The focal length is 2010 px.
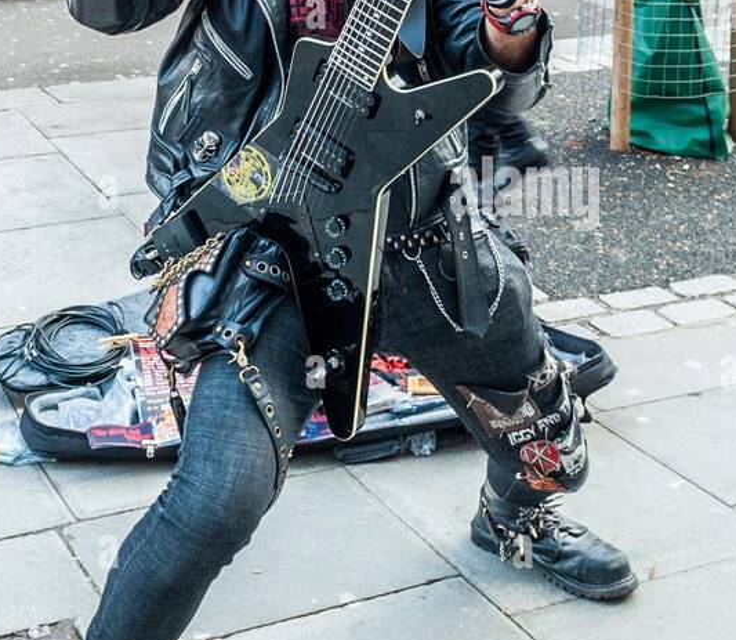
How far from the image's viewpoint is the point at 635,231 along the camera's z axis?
7.17 metres

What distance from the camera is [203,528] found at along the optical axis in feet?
11.1

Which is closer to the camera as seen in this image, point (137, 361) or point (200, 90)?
point (200, 90)

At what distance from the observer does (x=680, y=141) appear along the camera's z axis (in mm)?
8064

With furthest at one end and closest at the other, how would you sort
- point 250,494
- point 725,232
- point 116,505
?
point 725,232, point 116,505, point 250,494

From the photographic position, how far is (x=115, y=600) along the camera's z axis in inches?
135

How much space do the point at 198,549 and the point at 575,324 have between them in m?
3.03

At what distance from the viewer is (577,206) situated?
294 inches

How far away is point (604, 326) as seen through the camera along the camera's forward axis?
6242mm

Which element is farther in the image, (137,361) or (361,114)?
(137,361)

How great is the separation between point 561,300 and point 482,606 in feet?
7.33

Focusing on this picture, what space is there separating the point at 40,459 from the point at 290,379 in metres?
1.73

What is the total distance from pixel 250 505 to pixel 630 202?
4.34 metres

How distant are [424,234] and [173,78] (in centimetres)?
54

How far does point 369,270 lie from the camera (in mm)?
3560

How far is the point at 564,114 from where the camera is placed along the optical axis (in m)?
8.81

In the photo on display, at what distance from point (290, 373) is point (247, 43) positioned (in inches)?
23.3

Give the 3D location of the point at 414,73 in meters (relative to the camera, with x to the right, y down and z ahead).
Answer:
(0.08, -0.45, 3.63)

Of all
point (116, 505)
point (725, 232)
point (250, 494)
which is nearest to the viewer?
point (250, 494)

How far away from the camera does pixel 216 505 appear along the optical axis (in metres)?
3.37

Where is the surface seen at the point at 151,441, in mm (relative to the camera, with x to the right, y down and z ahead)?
(-540, 303, 5093)

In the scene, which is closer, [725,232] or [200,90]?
[200,90]

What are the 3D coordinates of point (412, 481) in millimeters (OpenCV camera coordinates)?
(112, 404, 5049)
